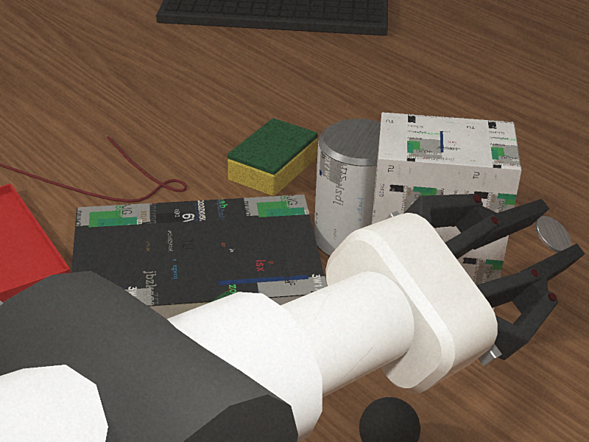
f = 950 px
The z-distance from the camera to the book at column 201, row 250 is 81 cm.
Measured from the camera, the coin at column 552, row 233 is 54 cm away.
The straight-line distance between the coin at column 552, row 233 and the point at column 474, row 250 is 17 cm.
